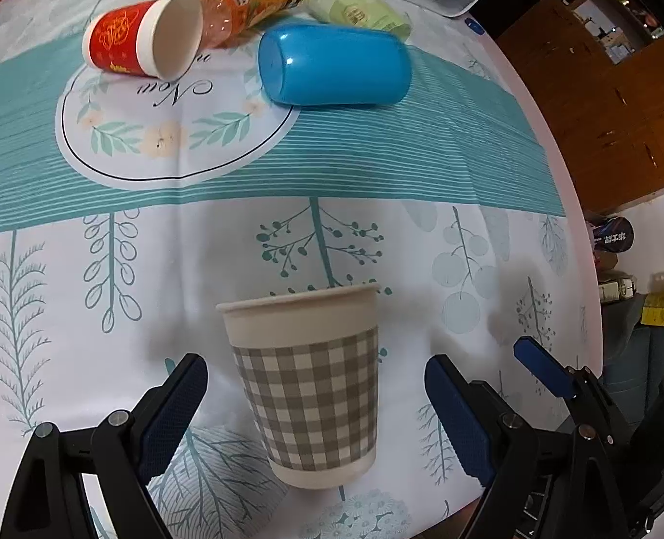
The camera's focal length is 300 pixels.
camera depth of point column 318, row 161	19 cm
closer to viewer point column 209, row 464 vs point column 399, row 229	point column 209, row 464
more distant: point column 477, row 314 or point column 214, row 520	point column 477, row 314
